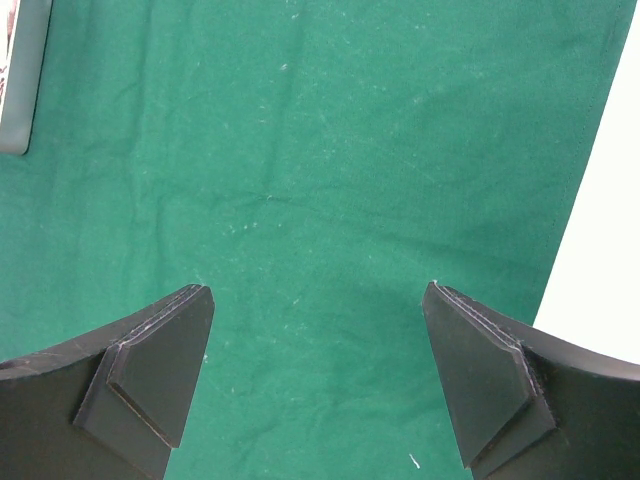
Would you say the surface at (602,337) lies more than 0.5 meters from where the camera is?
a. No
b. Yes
a.
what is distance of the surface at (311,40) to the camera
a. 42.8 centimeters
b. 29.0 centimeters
b.
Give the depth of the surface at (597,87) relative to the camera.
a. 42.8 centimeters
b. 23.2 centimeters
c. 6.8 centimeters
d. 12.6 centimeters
b.
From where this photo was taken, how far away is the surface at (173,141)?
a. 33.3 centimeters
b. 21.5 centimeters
a.
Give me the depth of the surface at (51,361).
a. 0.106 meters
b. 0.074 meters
b.
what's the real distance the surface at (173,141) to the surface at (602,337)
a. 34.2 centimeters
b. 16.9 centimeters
a.
